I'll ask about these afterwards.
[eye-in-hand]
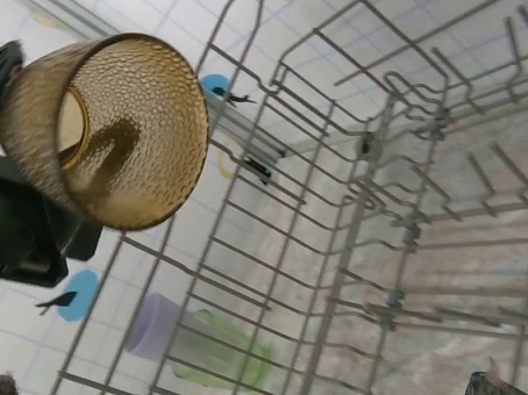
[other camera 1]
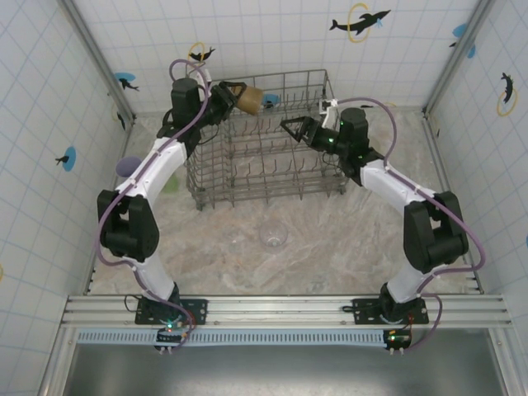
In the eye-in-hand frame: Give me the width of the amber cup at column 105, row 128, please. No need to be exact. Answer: Approximately 8 centimetres.
